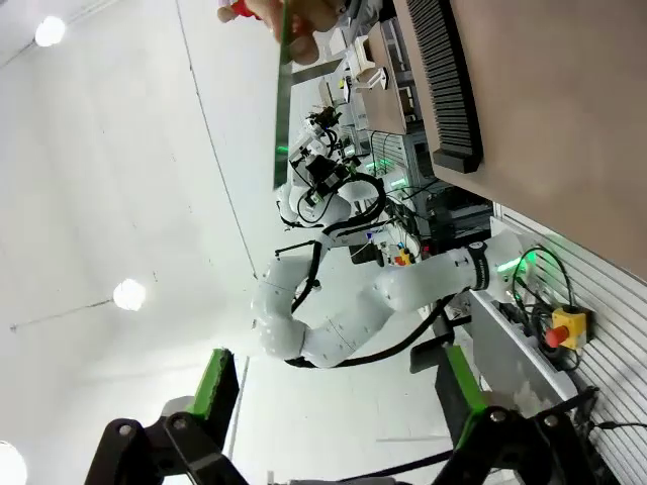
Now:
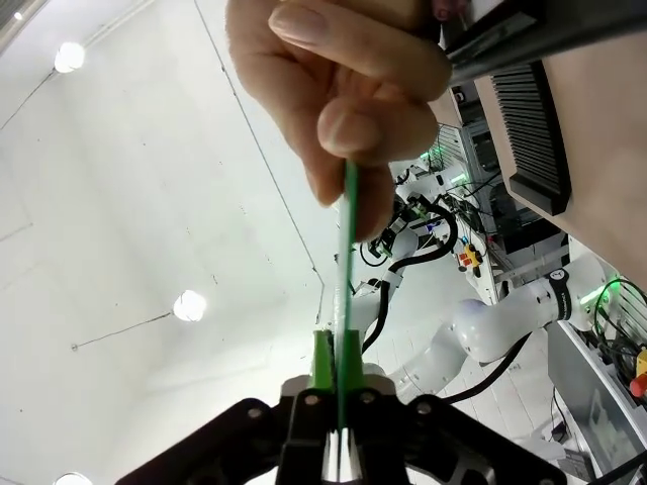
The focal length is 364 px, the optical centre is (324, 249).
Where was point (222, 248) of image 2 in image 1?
[167, 244]
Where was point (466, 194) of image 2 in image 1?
[404, 197]
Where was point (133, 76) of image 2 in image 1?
[104, 62]
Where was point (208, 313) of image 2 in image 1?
[148, 306]
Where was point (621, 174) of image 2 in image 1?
[518, 126]
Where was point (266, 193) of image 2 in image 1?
[215, 194]
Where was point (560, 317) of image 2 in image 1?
[478, 285]
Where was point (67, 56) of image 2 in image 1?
[48, 29]
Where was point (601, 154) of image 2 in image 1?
[503, 113]
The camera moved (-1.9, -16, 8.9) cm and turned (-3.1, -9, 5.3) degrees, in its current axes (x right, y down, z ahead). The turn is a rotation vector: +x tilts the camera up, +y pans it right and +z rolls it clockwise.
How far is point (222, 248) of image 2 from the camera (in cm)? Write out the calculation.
In image 1: (167, 244)
Lens distortion: too large to triangulate
Depth ≈ 562.2 cm
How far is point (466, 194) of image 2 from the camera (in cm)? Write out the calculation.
In image 1: (404, 197)
Lens distortion: too large to triangulate
Depth ≈ 171.4 cm
